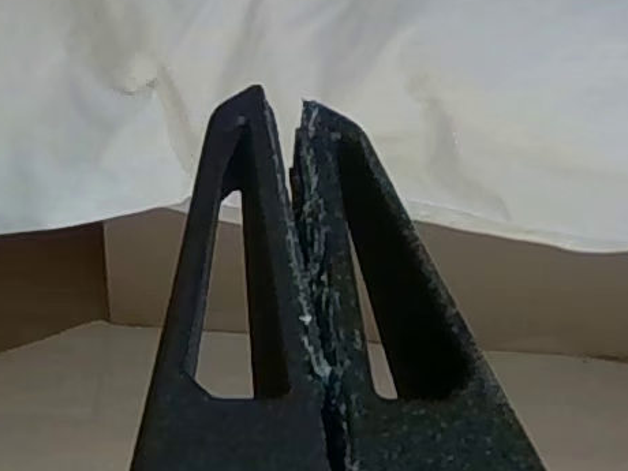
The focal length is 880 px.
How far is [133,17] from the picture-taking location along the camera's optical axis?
59.1 centimetres

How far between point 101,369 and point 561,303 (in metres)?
0.510

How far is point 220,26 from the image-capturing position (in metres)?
0.603

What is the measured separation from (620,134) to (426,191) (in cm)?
14.7

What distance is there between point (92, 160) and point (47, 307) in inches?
16.99

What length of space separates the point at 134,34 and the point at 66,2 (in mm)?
54

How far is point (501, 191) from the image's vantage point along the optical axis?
69.7 centimetres

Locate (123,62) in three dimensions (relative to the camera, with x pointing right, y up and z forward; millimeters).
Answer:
(-136, 124, 612)

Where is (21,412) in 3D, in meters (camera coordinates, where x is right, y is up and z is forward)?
(-0.314, -0.189, 0.930)

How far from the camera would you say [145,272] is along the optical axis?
3.137 feet

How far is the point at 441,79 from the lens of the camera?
2.062 ft

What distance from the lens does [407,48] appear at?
61.6 cm

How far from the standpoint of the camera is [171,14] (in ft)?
1.953

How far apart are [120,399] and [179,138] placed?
1.344 ft

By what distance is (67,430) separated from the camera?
0.923 metres

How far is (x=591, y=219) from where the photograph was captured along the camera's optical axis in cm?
71.2

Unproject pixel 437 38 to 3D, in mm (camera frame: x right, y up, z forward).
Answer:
(84, 137, 615)
